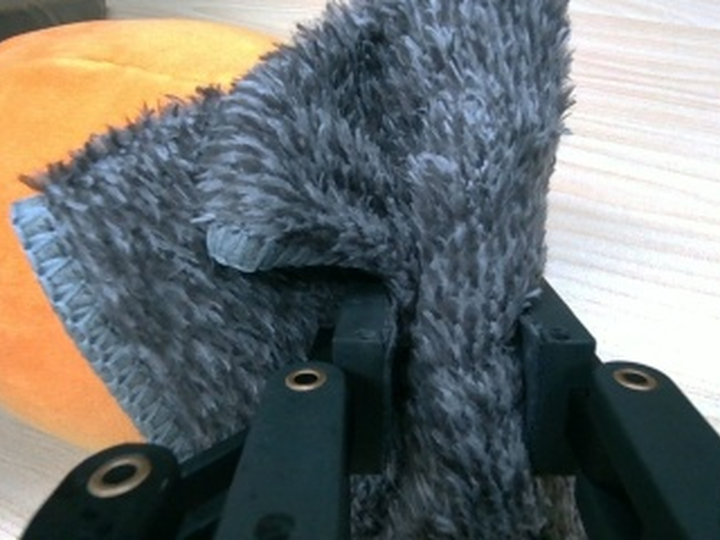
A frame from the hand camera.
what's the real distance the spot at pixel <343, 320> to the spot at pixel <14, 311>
roughly 9.1cm

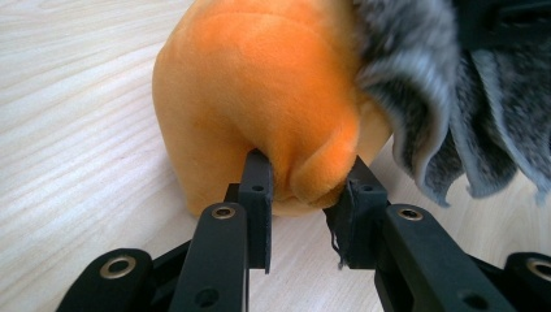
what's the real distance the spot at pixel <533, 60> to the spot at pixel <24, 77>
roughly 25.2cm

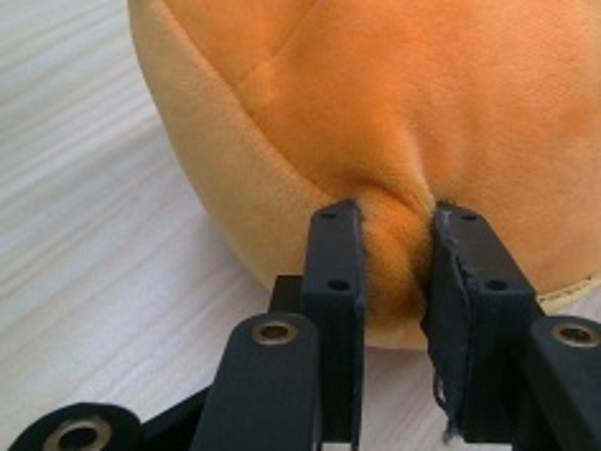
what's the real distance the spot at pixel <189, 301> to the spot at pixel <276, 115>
roughly 8.4cm

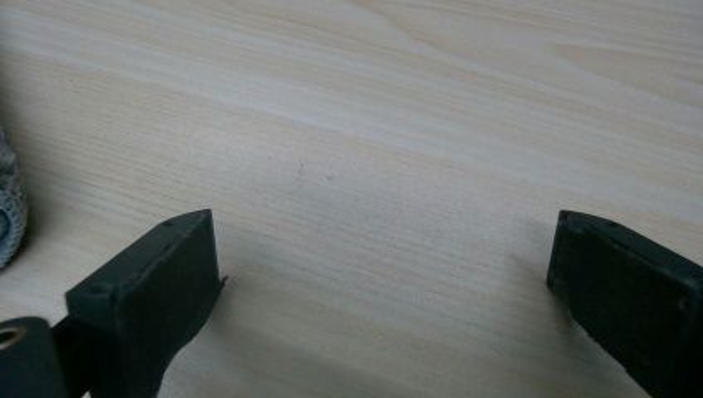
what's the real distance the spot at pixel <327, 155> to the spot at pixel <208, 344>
roughly 6.7cm

